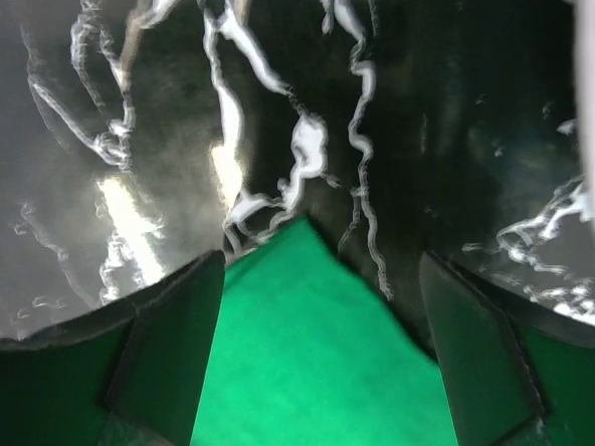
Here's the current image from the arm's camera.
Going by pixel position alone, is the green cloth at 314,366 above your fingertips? No.
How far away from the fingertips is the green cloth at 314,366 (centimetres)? The gap is 5.8cm.
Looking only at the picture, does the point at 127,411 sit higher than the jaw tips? No.
